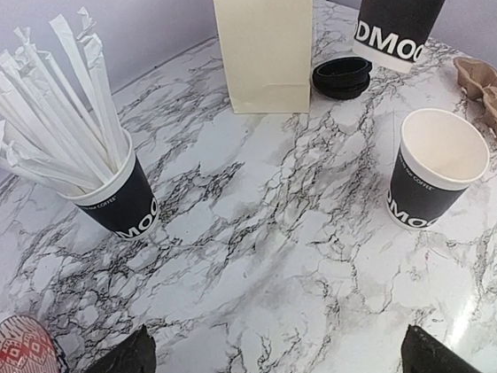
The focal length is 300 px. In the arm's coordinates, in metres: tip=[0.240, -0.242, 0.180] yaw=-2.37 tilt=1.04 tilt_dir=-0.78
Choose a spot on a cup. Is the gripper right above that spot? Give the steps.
Cup: at (443, 157)
Spot straight below the gripper: (285, 366)
Error right in the image ~ 0.167 m
Error up in the image ~ 0.173 m
Image right, in the arm's axes = (cos(yaw), sin(yaw)) = (cos(-2.37), sin(-2.37)) = (-0.717, -0.697)
Image up, in the arm's axes = (-sin(yaw), cos(yaw)) = (0.697, -0.717)
Move = error right * image right + error up * image up = 0.167 * (-0.717, -0.697) + 0.173 * (0.697, -0.717) = (0.001, -0.240) m
Goal = tip + move = (0.240, -0.242) + (0.001, -0.240) = (0.241, -0.482) m
Distance to move = sqrt(0.001**2 + (-0.240)**2) = 0.240 m
Lined up (within 0.02 m)? 0.240 >= 0.02, so no
